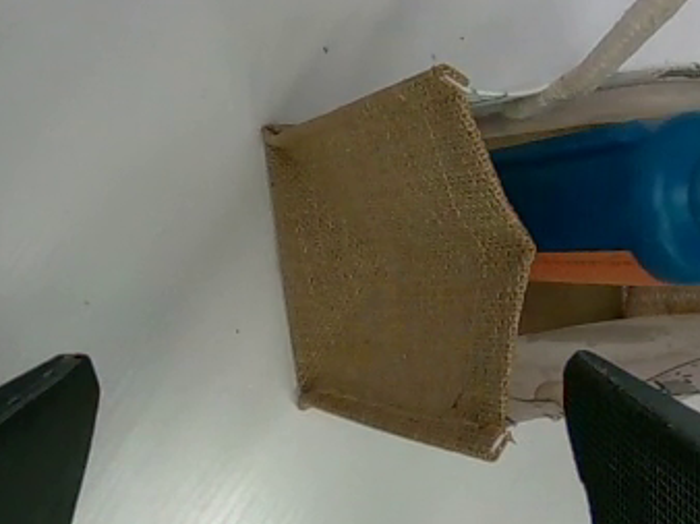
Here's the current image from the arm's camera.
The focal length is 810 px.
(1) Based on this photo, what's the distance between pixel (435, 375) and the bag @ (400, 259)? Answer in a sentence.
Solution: That's roughly 1.8 inches.
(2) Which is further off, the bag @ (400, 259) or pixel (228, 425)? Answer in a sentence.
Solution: Pixel (228, 425), it's more distant.
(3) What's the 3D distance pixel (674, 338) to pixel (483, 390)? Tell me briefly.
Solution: Looks like 5.5 inches.
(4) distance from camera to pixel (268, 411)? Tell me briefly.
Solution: 15.5 inches from the camera.
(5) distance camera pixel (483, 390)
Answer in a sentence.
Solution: It's 10.7 inches away.
